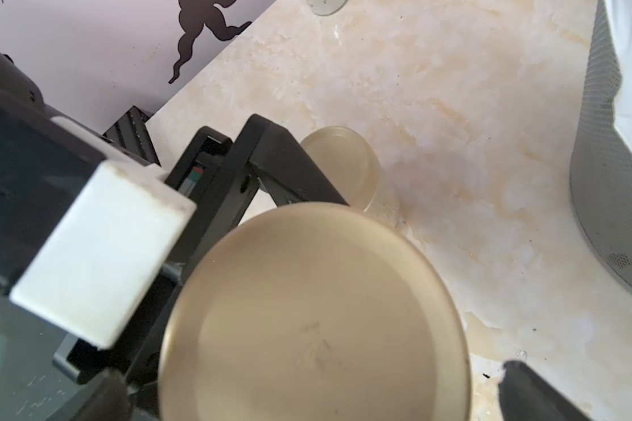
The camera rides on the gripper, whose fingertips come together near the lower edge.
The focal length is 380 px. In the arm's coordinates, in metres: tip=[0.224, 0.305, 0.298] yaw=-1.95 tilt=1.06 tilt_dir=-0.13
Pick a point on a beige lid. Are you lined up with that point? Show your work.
Beige lid: pixel (317, 379)
Going straight down, the gripper lands at: (322, 390)
Error right in the picture ≈ -0.001 m
Error up in the picture ≈ 0.003 m
Picture right, in the arm's axes = (cos(yaw), sin(yaw)) = (cos(-1.95), sin(-1.95)) = (-0.370, -0.929)
Picture up, in the arm's axes = (-sin(yaw), cos(yaw)) = (0.929, -0.370)
Move = error right × picture right + error up × picture up = -0.001 × (-0.370, -0.929) + 0.003 × (0.929, -0.370) = (0.003, 0.000) m
Goal = tip + move = (0.224, 0.305) + (0.003, 0.000) = (0.227, 0.305) m
Distance to move = √(0.003² + 0.000²) = 0.003 m
Lined up (within 0.02 m)? 0.003 < 0.02, so yes
